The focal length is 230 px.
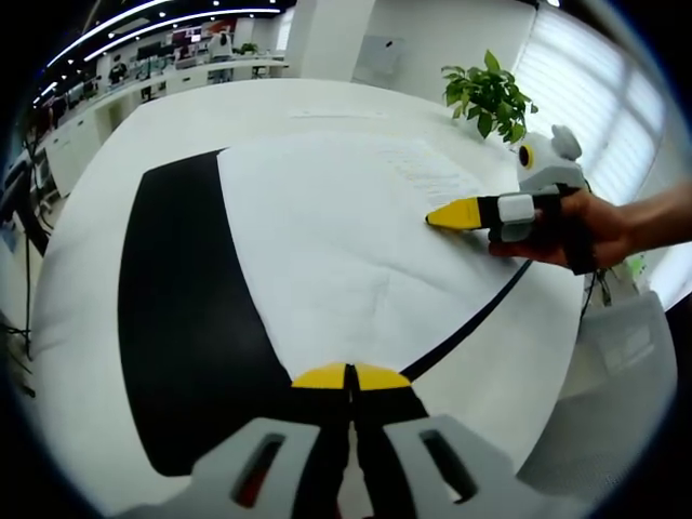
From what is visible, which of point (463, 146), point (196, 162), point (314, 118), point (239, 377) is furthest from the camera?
point (463, 146)

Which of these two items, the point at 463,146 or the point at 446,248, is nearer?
the point at 446,248

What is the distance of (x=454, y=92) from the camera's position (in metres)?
0.63

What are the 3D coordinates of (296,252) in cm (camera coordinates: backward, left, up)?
(-16.4, 3.8, 0.5)

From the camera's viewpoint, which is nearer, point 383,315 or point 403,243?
point 383,315

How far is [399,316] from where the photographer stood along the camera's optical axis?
146mm

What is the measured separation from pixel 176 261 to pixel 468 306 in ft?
0.75

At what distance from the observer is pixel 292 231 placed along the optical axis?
175mm

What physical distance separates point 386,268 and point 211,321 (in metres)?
0.13

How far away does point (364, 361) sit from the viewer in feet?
0.41

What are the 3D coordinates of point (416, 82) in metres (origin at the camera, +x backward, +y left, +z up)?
(-2.129, -0.856, 2.224)

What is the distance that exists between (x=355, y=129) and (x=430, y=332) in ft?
1.22

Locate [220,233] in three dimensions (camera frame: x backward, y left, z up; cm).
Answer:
(-16.3, 10.4, 2.2)

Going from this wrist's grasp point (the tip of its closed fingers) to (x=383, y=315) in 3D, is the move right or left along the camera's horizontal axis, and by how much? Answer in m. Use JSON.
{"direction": "right", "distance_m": 0.019}

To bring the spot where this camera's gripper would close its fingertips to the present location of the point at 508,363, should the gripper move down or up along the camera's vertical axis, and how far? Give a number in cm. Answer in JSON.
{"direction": "down", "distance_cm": 2.9}

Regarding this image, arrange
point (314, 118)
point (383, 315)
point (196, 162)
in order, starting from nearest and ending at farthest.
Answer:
point (383, 315)
point (196, 162)
point (314, 118)

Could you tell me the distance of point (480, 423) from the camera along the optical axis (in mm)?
110

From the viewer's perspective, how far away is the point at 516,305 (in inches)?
7.33

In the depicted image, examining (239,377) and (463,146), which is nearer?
(239,377)

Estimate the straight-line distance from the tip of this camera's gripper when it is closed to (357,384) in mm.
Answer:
32

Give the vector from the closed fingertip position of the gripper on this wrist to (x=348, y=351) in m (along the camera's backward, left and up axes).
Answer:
(-0.010, 0.003, 0.005)

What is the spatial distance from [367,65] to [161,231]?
372.2 centimetres

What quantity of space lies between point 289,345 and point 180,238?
0.13m

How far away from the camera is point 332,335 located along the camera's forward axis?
13.0 centimetres

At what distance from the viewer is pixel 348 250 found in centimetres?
17.4

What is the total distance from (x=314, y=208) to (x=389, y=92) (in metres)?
1.09

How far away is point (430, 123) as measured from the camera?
58.4 cm
